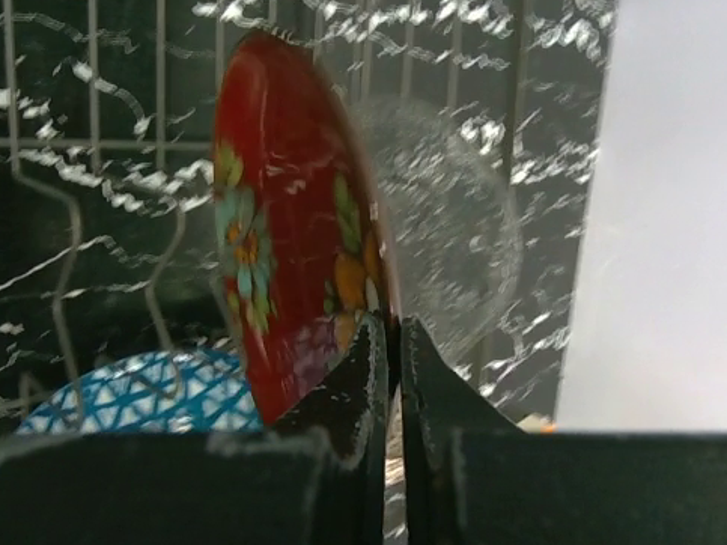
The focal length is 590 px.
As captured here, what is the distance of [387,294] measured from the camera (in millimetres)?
155

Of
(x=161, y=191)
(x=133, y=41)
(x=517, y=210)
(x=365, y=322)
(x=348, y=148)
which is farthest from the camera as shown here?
(x=517, y=210)

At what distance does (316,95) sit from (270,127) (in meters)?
0.02

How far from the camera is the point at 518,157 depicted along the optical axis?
55.3cm

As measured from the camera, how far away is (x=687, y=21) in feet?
1.95

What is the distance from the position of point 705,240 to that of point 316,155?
0.58m

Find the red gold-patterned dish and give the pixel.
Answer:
(291, 225)

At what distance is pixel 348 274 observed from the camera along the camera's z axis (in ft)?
0.55

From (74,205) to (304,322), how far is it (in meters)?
0.15

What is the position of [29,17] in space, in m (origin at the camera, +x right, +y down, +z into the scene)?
(-0.138, -0.105, 0.246)

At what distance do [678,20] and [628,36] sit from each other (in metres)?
0.06

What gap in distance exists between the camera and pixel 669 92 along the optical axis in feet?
2.02

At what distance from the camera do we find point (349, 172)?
0.523 feet

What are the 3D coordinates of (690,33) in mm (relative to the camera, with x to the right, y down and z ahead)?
(349, -255, 593)

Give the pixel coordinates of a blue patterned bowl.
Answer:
(140, 398)

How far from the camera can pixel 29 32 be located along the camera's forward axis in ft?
0.81

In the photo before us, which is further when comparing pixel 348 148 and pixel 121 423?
pixel 121 423

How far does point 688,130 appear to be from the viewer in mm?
607

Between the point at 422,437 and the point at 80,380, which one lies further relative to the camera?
the point at 80,380
